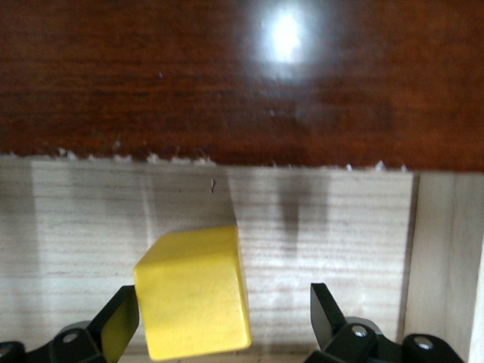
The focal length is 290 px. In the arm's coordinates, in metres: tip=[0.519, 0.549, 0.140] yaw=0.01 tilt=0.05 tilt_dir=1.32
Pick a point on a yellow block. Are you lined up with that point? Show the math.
Yellow block: pixel (195, 301)
Where the gripper would land: (224, 289)
Offset right in the picture ≈ -0.011 m
Offset up in the picture ≈ 0.008 m, ignoring height (the point only appears below the landing spot because of the viewpoint)
Picture right, in the arm's axes = (cos(yaw), sin(yaw)) = (cos(0.01), sin(0.01)) = (1.000, 0.010)
Picture up, in the arm's axes = (-sin(yaw), cos(yaw)) = (-0.010, 1.000)
Move = offset right × picture right + offset up × picture up = -0.011 × (1.000, 0.010) + 0.008 × (-0.010, 1.000) = (-0.011, 0.008) m
Goal = tip + move = (0.519, 0.549) + (-0.011, 0.008) = (0.508, 0.557) m
Distance to move = √((-0.011)² + 0.008²) = 0.014 m
Lined up (within 0.02 m)? 0.014 < 0.02, so yes
